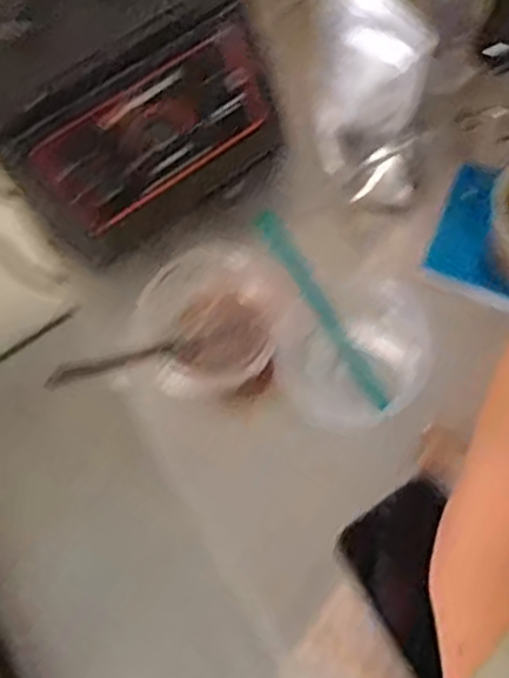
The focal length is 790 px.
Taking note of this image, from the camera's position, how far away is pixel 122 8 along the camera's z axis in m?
0.514

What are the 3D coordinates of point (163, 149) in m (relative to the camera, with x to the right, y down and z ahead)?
(-0.065, -0.140, 0.573)

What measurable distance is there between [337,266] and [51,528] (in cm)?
77.5

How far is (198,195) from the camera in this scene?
66.1cm

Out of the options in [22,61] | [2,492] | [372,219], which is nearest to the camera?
[22,61]

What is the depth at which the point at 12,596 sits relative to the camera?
1201mm

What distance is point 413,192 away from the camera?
61.8 centimetres

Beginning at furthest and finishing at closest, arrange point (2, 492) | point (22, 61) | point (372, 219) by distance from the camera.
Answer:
point (2, 492), point (372, 219), point (22, 61)

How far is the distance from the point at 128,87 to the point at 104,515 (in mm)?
891

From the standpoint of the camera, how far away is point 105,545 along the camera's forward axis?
128.4 cm

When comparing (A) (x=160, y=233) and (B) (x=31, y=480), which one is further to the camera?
(B) (x=31, y=480)

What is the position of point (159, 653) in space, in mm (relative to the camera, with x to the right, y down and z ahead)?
(-119, 412, 1236)

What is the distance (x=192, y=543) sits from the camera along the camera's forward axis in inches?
52.07

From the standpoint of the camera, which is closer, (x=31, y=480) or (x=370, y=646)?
(x=370, y=646)

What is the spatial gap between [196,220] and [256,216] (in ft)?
0.160

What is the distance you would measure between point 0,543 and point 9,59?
2.863 ft

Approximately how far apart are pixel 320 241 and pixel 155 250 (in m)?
0.134

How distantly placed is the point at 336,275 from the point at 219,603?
0.784m

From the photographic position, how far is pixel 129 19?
515mm

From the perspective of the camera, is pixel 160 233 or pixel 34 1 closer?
pixel 34 1

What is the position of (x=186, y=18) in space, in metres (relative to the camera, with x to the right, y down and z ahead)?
(-0.048, -0.222, 0.525)

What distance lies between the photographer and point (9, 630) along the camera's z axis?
1.175 meters

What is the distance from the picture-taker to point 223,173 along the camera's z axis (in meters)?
0.662
